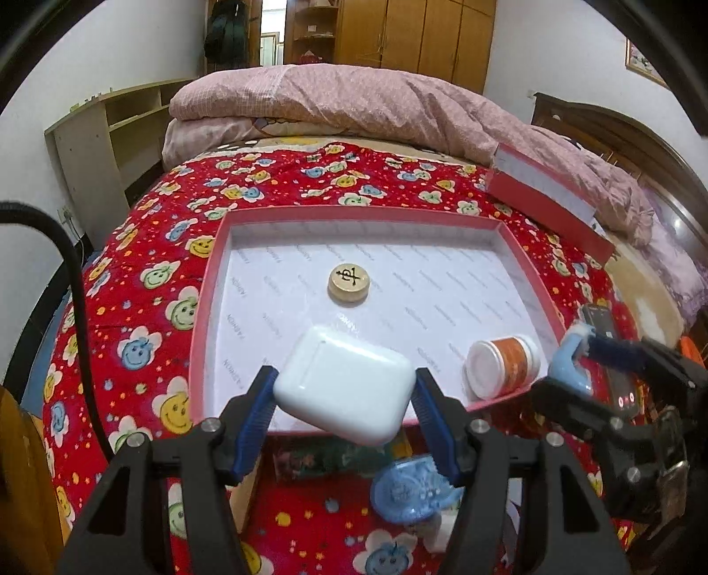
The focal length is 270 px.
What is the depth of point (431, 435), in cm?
8.6
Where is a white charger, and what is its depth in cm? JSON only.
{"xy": [350, 388], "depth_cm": 10.1}
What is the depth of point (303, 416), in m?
0.10
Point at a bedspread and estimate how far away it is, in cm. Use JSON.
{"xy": [144, 284], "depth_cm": 19.2}
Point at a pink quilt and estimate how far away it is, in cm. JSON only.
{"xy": [436, 114], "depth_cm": 57.2}
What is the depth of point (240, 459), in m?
0.07
